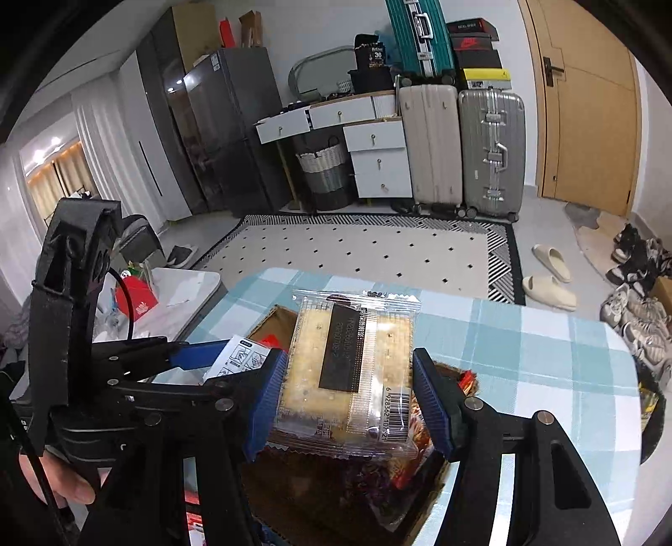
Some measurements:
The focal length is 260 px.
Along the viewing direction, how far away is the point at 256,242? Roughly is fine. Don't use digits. one hundred sixty-three centimetres
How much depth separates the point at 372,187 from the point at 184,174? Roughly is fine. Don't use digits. forty-eight centimetres
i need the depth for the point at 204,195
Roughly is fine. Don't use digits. two hundred twelve centimetres
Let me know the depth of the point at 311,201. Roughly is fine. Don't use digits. one hundred seventy-seven centimetres
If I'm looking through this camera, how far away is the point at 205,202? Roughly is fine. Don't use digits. two hundred nineteen centimetres
